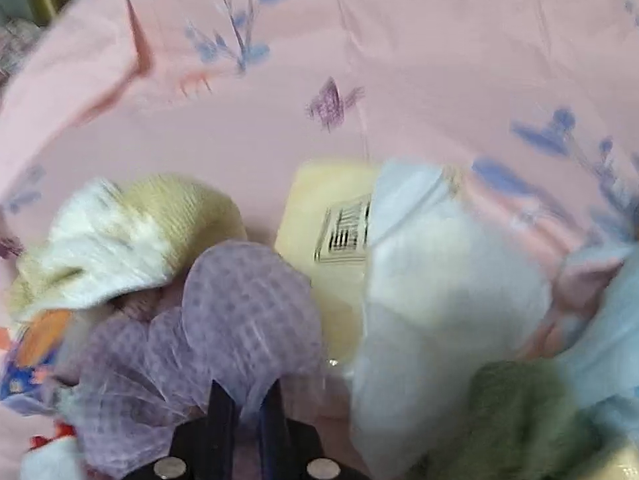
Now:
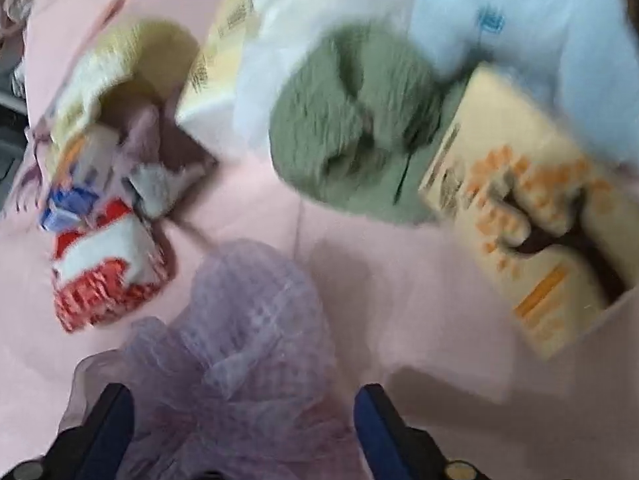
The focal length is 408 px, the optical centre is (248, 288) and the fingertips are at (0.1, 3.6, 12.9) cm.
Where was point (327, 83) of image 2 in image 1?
[505, 436]
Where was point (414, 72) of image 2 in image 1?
[578, 441]
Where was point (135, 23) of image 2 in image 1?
[189, 191]
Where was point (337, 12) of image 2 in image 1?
[473, 293]
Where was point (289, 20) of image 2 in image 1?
[410, 276]
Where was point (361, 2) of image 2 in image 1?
[496, 283]
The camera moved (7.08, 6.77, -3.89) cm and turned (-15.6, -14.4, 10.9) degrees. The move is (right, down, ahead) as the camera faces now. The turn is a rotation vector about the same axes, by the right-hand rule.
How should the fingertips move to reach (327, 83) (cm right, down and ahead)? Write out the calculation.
In image 1: (505, 436)
Lens distortion: too large to triangulate
Depth ≈ 11.5 cm
Right of the camera ≈ 2.5 cm
Down from the camera ≈ -6.4 cm
From the fingertips = (right, down, depth) - fingertips = (2.5, -6.4, 11.5) - (0.1, 3.6, 12.9) = (2.4, -10.0, -1.4) cm
Between the fingers? no
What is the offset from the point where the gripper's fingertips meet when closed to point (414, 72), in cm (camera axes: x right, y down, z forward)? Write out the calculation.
In image 1: (578, 441)
Lens distortion: too large to triangulate
Depth ≈ 11.0 cm
Right of the camera ≈ 5.3 cm
Down from the camera ≈ -6.9 cm
From the fingertips = (right, down, depth) - fingertips = (5.3, -6.9, 11.0) - (0.1, 3.6, 12.9) = (5.2, -10.5, -1.9) cm
Between the fingers? no
